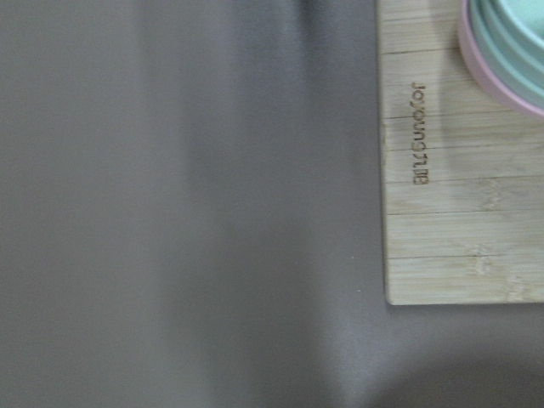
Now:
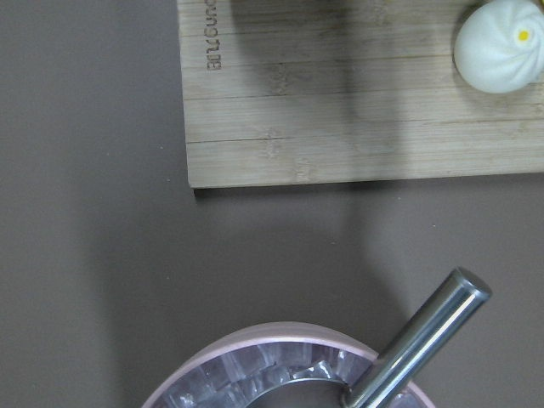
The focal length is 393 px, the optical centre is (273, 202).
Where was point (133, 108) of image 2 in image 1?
[325, 217]
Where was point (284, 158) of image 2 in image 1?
[495, 276]
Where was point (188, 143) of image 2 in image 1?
[390, 258]
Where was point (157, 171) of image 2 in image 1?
[348, 281]
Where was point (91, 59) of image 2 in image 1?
[282, 167]
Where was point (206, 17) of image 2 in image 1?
[414, 131]
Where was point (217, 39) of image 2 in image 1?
[424, 153]
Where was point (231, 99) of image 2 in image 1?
[439, 214]
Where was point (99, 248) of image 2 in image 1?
[284, 358]
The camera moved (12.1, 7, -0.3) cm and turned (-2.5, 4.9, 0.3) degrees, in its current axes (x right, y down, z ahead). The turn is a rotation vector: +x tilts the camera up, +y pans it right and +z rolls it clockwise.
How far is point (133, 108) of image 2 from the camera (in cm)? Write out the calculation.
Match in image 1: (325, 217)
Lens distortion: small
Without the rotation = (325, 217) rotated by (2.5, -4.9, -0.3) degrees = (291, 200)
Parallax in x = 291 − 133 = 158 px
Pixels from centre = 291 − 273 = 18 px
Depth = (focal length × move right − pixels from centre × move ahead) ÷ parallax = (393 × 12.1 − 18 × (-0.3)) ÷ 158 = (4755.3 − (-5.4)) ÷ 158 = 4760.7 ÷ 158 = 30.1 cm
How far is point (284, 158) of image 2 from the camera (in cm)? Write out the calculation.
Match in image 1: (495, 276)
Lens distortion: small
Without the rotation = (495, 276) rotated by (2.5, -4.9, -0.3) degrees = (452, 255)
Parallax in x = 452 − 284 = 168 px
Pixels from centre = 452 − 273 = 179 px
Depth = (focal length × move right − pixels from centre × move ahead) ÷ parallax = (393 × 12.1 − 179 × (-0.3)) ÷ 168 = (4755.3 − (-53.7)) ÷ 168 = 4809 ÷ 168 = 28.6 cm
